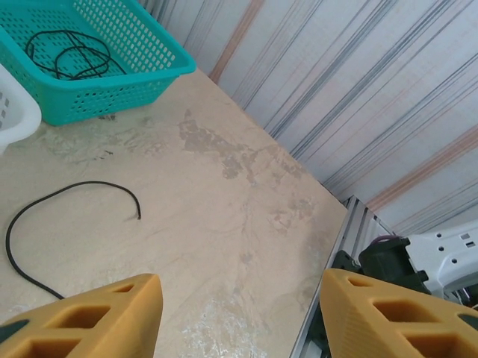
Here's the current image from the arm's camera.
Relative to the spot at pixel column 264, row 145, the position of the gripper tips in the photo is lower.
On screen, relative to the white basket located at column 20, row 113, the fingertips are lower.
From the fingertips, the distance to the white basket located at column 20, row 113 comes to 0.290 m.
